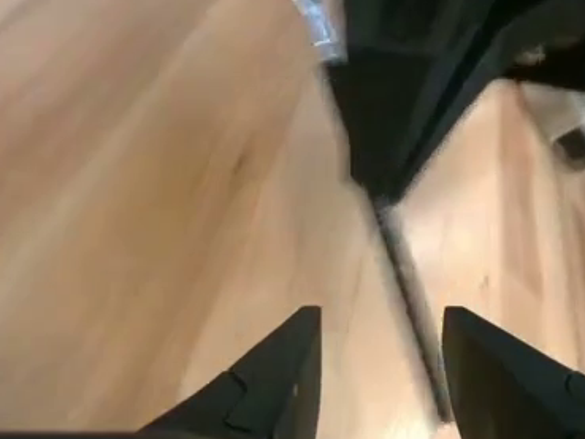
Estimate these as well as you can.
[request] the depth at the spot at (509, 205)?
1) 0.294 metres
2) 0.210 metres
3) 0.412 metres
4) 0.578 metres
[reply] 1) 0.294 metres
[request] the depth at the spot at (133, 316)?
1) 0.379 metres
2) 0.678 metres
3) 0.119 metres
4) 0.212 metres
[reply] 3) 0.119 metres
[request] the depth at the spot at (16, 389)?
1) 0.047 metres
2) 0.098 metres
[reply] 2) 0.098 metres
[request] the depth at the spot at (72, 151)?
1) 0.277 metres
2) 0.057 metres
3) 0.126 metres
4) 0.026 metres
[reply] 3) 0.126 metres
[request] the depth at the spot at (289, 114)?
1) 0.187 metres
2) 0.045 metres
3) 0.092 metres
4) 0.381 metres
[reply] 1) 0.187 metres
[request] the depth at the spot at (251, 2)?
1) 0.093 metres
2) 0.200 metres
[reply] 2) 0.200 metres
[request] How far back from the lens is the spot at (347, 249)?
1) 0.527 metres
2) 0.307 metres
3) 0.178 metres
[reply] 3) 0.178 metres
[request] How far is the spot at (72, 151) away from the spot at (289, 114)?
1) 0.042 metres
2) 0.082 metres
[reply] 2) 0.082 metres
